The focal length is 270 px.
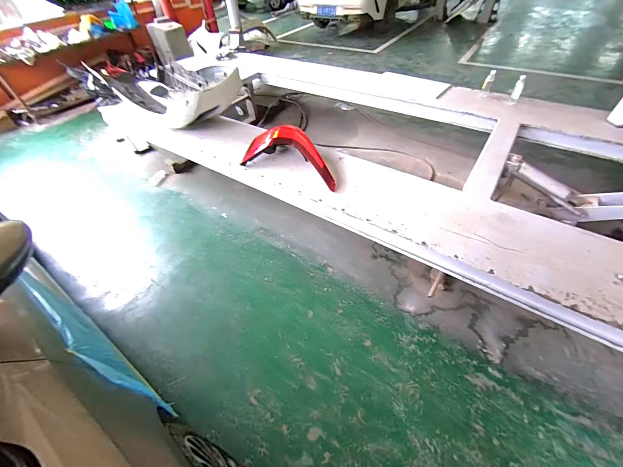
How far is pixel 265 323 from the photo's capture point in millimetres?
1615

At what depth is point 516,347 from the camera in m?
1.422

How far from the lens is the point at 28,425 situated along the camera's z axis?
20.48 inches

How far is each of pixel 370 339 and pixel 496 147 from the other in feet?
4.569

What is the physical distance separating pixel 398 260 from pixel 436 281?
0.277 meters

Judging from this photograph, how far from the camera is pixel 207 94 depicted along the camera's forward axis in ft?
6.002

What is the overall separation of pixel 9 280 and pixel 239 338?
41.57 inches

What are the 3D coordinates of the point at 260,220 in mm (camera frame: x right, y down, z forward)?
(-423, -105, 2230)

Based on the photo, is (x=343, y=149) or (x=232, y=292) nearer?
(x=232, y=292)

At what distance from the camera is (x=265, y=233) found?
2.137 metres

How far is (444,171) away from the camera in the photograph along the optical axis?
8.143 ft

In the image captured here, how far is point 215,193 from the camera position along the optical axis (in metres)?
2.598

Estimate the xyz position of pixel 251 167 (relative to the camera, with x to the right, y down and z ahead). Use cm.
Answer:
(-40.1, -44.2, 180.7)

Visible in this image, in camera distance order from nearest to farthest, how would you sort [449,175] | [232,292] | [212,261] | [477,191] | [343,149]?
[477,191] → [232,292] → [212,261] → [449,175] → [343,149]

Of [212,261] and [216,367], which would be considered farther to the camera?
[212,261]

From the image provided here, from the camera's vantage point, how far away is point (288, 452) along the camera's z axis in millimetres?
1237

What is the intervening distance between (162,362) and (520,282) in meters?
1.823

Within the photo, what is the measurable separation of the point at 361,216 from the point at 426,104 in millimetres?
1589

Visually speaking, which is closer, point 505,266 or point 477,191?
point 505,266

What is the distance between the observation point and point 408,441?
3.926 ft

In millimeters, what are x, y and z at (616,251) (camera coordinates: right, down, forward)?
(1319, 76, 1173)

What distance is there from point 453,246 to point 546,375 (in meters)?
0.821

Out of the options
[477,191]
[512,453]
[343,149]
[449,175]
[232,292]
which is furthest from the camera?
[343,149]
